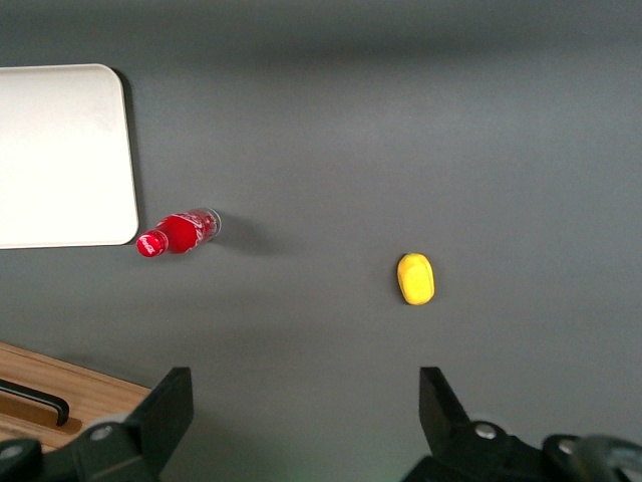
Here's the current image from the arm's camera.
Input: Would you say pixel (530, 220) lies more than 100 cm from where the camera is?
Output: no
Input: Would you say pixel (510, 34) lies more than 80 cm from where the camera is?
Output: no
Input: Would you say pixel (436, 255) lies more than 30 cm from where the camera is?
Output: yes
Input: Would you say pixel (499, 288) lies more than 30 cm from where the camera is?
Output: yes
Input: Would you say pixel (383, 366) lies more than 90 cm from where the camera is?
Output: no
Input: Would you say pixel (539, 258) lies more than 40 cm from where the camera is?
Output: yes
